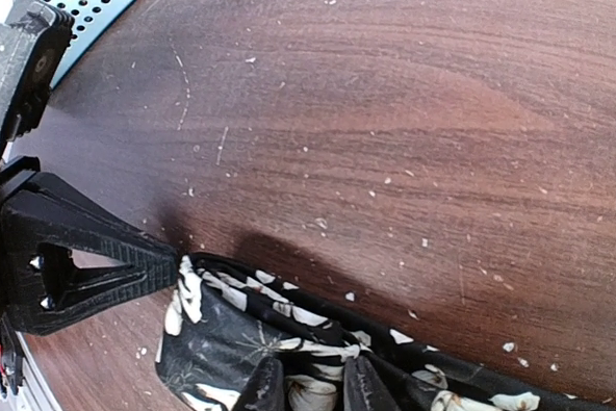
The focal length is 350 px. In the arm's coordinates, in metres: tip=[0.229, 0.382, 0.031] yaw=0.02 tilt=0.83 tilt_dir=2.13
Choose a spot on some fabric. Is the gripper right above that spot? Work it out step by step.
Fabric: pixel (234, 315)
Going straight down, the gripper lands at: (313, 373)
Offset right in the image: about -0.019 m
Offset up in the image: about 0.017 m
Image right, in the arm's axes = (cos(yaw), sin(yaw)) = (cos(0.02), sin(0.02)) = (1.000, 0.020)
Image up, in the arm's axes = (-sin(yaw), cos(yaw)) = (-0.020, 1.000)
Move = offset right * image right + offset up * image up = -0.019 * (1.000, 0.020) + 0.017 * (-0.020, 1.000) = (-0.019, 0.017) m
Target = tip + move = (0.229, 0.382) + (-0.019, 0.017) = (0.210, 0.399) m
Length of the move = sqrt((-0.019)^2 + 0.017^2) = 0.025 m
Lined up (within 0.02 m)? 0.025 >= 0.02, so no
